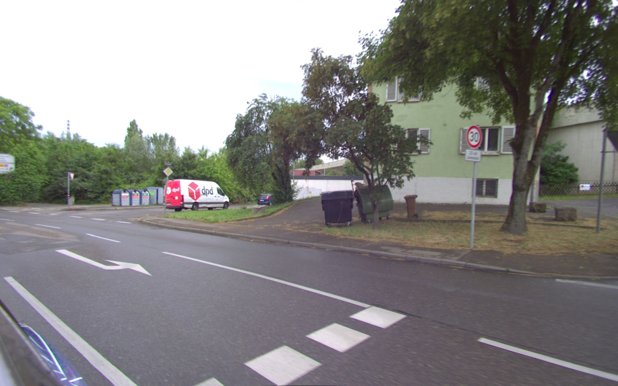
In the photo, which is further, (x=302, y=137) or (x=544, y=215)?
(x=544, y=215)

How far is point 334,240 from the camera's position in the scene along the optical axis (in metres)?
10.4

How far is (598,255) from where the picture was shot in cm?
725

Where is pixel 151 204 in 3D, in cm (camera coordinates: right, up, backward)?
(-1670, -133, -3514)

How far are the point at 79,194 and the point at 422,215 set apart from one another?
40.3 m

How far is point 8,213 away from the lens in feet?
82.0

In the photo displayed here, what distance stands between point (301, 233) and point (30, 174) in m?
32.1

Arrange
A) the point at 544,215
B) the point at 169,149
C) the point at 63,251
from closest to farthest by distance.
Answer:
1. the point at 63,251
2. the point at 544,215
3. the point at 169,149

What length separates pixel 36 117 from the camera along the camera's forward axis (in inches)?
1324

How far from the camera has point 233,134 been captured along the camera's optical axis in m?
21.0

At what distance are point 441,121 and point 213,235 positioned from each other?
42.3ft

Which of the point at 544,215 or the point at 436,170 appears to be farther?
the point at 436,170

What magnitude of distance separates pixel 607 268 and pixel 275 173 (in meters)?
17.1

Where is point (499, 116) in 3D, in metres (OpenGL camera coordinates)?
(8.17, 3.09, -13.45)

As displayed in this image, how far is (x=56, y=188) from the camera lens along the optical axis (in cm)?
3820

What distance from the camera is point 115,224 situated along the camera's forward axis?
1763 cm

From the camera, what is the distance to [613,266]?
21.6 feet

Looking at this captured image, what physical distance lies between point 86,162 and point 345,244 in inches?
1710

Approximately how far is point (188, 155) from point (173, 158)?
121 inches

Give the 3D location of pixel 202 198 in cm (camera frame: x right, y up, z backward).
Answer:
(-869, -56, -2745)

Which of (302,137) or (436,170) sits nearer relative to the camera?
(302,137)

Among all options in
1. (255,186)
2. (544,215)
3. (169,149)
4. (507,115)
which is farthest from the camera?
(169,149)

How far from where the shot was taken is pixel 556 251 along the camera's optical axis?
25.4ft
